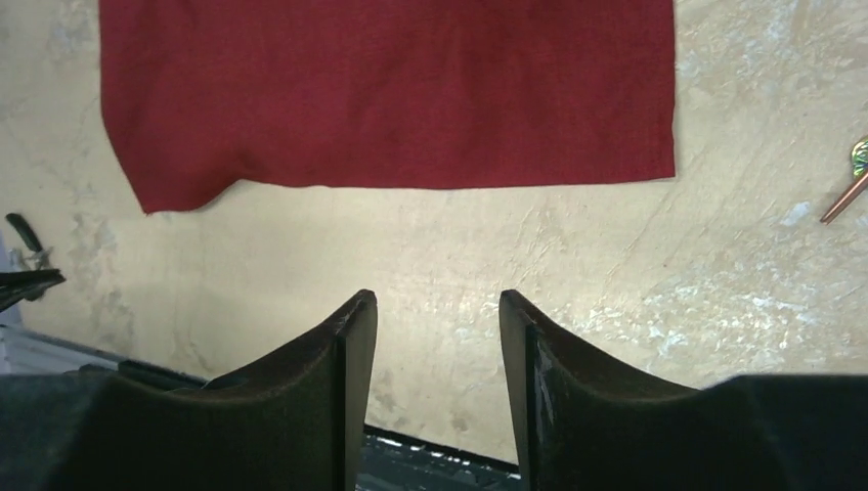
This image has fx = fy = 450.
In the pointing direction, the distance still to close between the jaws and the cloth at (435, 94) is 19.4cm.
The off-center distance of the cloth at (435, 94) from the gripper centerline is 0.3cm left.
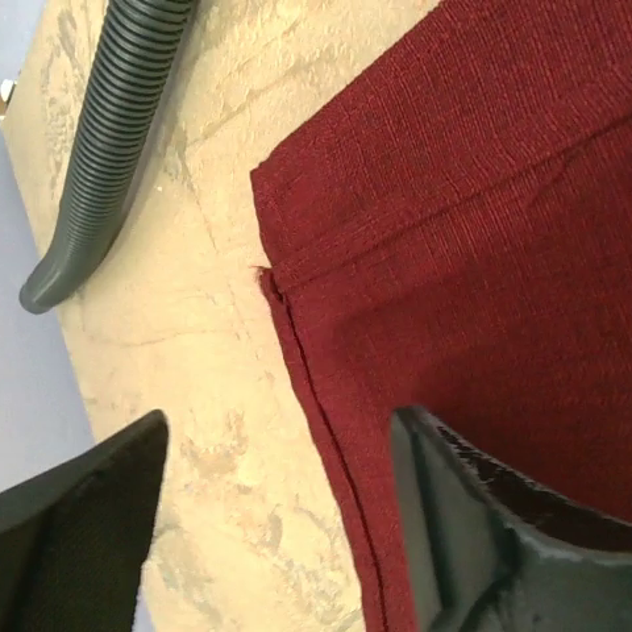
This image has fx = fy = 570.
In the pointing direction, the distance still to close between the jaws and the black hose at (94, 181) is 11.1cm.
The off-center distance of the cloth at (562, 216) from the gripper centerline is 5.7cm right.
